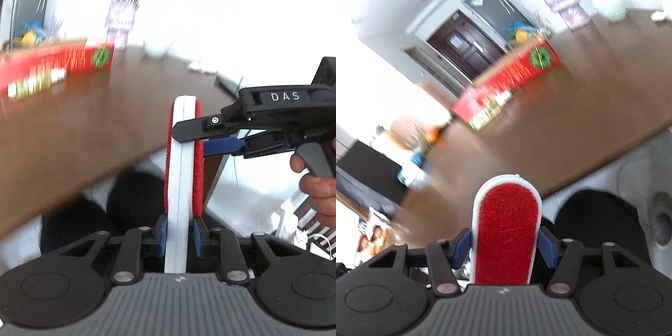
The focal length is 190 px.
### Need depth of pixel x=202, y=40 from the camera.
approx. 67.3 cm

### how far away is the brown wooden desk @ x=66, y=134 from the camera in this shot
approx. 24.7 cm

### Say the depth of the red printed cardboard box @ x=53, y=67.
approx. 36.7 cm

